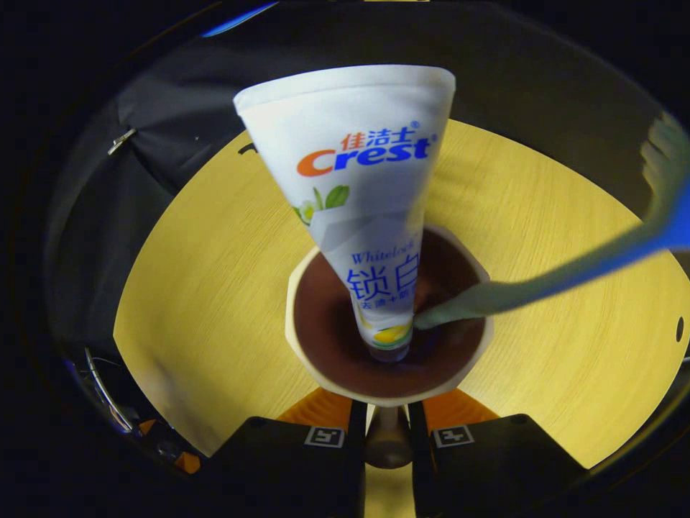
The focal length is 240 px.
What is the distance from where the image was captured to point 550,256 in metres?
0.172

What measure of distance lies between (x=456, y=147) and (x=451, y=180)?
79 mm

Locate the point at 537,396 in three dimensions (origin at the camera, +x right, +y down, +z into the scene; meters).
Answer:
(0.173, 0.150, 0.121)

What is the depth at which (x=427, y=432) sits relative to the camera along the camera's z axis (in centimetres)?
5.8

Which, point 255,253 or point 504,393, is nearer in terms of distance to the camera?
point 504,393

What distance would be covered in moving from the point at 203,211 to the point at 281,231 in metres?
0.182

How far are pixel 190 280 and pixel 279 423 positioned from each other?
11.71 inches

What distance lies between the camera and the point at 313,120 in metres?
0.041

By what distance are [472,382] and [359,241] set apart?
18.8 cm

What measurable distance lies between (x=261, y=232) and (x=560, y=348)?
1.198 ft

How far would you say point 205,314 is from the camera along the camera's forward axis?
0.251 m

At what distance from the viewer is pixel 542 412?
11.0cm

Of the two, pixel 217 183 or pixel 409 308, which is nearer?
pixel 409 308

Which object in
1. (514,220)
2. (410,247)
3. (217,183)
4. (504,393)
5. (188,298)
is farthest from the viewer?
(217,183)

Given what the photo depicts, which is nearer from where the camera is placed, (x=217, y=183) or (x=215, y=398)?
(x=215, y=398)

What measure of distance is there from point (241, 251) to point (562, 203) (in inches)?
16.33

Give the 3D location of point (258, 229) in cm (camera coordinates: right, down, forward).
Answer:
(-11.1, -4.3, 27.8)

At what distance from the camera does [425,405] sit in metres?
0.078

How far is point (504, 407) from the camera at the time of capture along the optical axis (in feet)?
0.425

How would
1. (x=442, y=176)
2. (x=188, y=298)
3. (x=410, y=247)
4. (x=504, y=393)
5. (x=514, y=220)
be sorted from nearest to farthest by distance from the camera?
(x=410, y=247)
(x=504, y=393)
(x=514, y=220)
(x=442, y=176)
(x=188, y=298)

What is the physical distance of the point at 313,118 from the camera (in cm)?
4.1

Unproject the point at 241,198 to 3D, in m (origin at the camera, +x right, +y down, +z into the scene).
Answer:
(-0.159, -0.102, 0.314)

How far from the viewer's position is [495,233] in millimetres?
199
